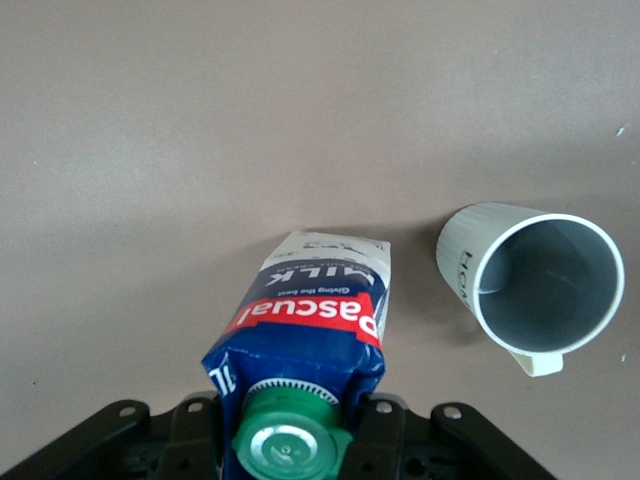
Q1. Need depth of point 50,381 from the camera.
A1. 34.5 centimeters

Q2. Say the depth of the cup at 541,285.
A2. 27.4 centimeters

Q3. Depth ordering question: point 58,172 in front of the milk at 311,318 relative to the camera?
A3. Nope

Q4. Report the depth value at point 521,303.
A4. 27.8 centimeters

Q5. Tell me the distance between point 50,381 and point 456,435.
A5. 37.7 centimeters

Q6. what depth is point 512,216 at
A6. 22.6 centimeters

